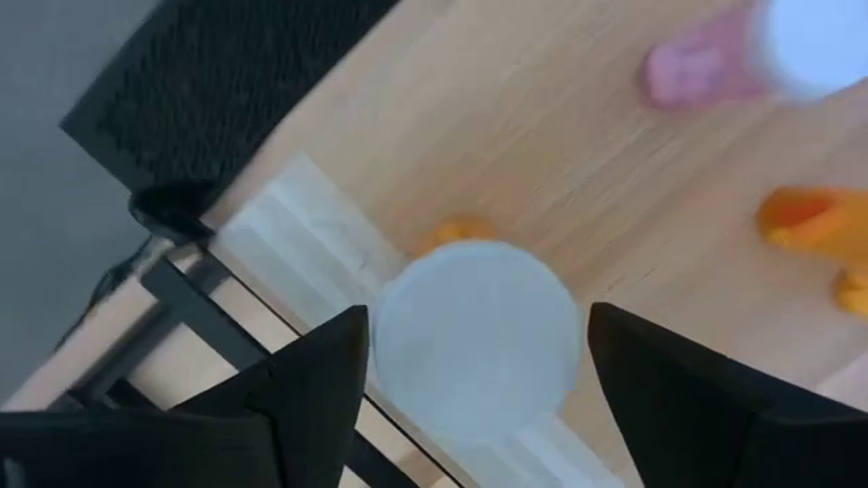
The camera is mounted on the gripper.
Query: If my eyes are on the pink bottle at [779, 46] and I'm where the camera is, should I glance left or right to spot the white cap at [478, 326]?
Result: left
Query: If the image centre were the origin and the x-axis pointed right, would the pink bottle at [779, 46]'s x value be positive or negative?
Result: positive
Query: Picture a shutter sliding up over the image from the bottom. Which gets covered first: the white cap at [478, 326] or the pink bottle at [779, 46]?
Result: the white cap
